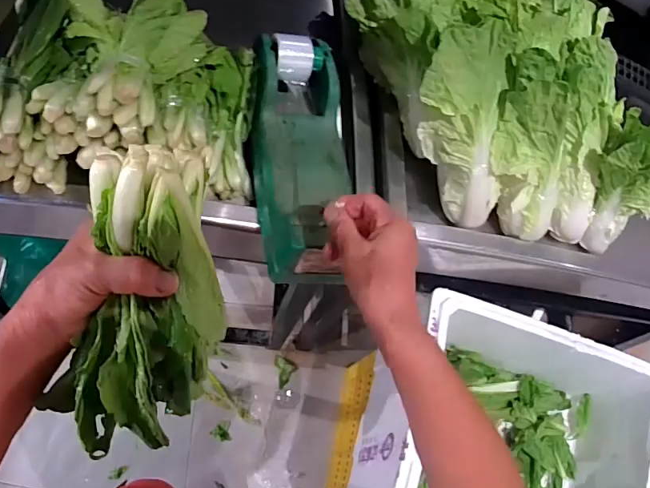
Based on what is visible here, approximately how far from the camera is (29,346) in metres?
0.28

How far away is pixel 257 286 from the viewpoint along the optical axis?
141.3cm

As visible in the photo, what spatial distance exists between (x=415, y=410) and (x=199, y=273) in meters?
0.21

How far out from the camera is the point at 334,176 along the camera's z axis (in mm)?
577

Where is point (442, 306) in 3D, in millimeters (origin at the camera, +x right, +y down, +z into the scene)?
(189, 92, 764)

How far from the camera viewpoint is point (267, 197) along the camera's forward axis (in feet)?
1.85

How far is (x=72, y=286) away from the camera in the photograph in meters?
0.29

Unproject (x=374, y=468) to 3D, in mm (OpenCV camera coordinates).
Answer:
(97, 360, 750)

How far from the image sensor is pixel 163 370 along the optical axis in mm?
325

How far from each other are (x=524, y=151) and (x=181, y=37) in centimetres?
44.0

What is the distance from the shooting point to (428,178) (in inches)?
26.91

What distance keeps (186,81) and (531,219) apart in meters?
0.49

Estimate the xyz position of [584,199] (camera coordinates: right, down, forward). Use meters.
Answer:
(0.405, -0.079, 0.677)

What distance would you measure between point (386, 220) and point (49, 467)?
1.18 m

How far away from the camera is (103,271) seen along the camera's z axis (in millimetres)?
288

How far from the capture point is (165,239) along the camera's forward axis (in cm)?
29.7
